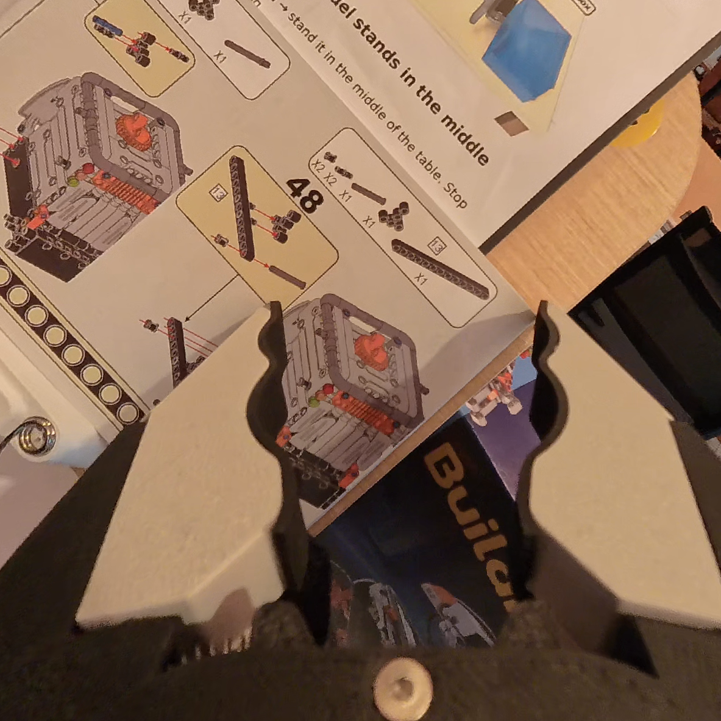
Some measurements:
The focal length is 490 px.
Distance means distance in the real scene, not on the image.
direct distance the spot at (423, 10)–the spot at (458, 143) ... 4.3 centimeters
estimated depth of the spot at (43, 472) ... 30.2 centimeters
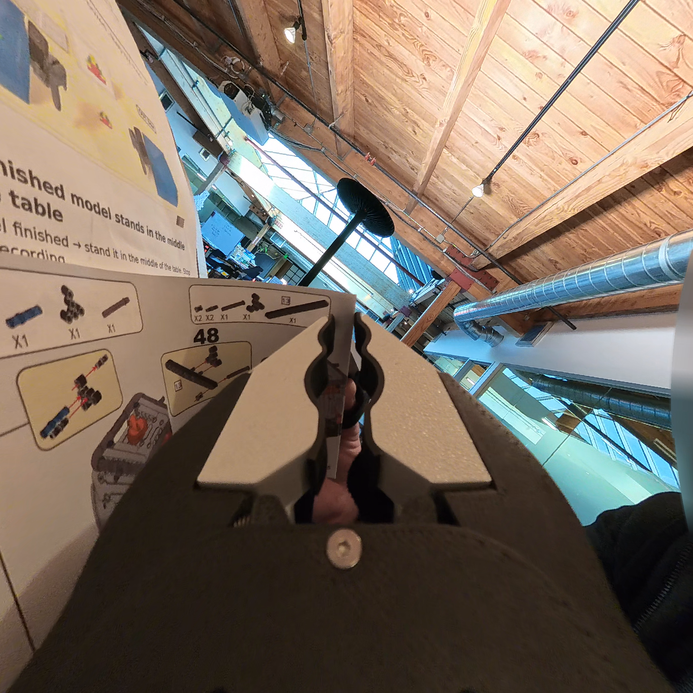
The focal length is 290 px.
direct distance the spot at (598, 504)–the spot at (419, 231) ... 361.3 centimeters
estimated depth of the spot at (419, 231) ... 424.0 centimeters
